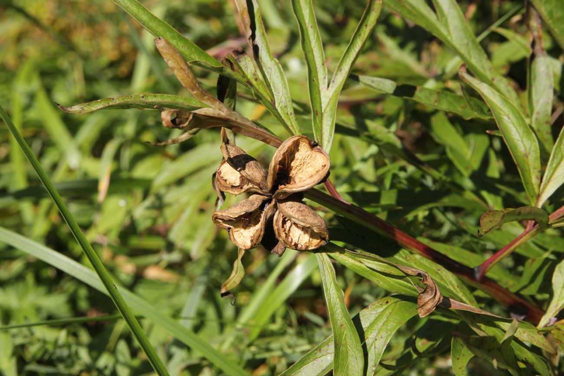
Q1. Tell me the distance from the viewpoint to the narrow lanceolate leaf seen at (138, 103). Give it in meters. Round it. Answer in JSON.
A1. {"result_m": 0.27}

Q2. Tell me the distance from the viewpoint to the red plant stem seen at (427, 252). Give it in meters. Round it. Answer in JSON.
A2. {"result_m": 0.33}

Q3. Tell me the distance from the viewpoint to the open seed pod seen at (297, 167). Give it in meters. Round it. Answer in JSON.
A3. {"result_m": 0.28}

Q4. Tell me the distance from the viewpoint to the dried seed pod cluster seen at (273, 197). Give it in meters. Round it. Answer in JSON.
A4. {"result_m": 0.29}

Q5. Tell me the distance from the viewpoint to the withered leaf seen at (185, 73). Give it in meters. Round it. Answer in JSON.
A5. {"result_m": 0.28}

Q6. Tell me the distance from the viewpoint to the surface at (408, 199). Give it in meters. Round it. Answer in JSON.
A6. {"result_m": 0.40}

